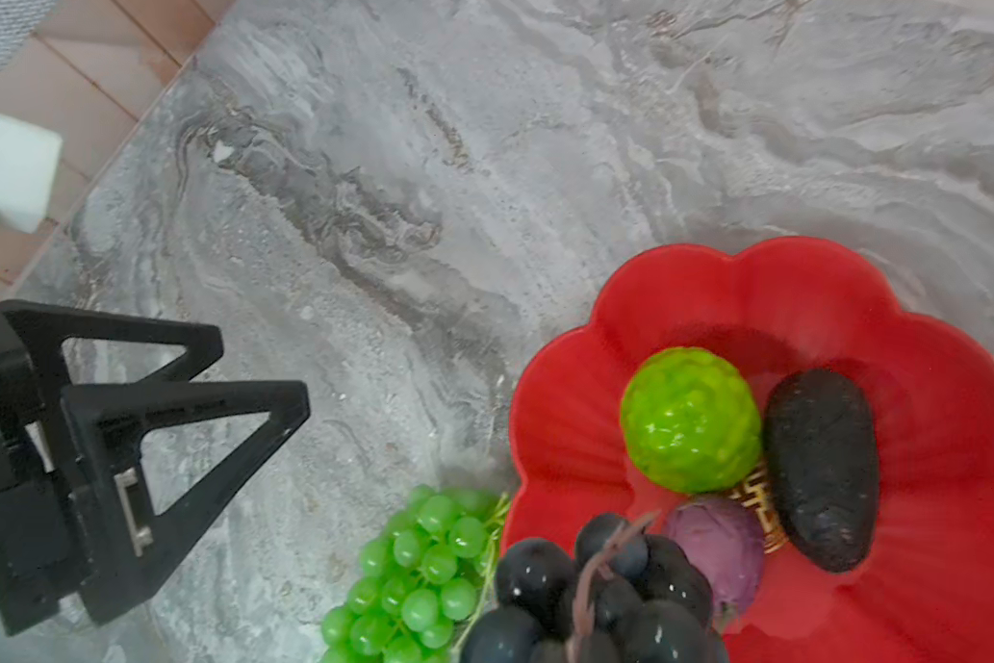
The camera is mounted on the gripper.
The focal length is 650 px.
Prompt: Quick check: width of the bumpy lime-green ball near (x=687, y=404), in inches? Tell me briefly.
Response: Around 2.6 inches, I'd say.

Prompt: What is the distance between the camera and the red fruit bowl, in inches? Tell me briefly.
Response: The camera is 12.1 inches from the red fruit bowl.

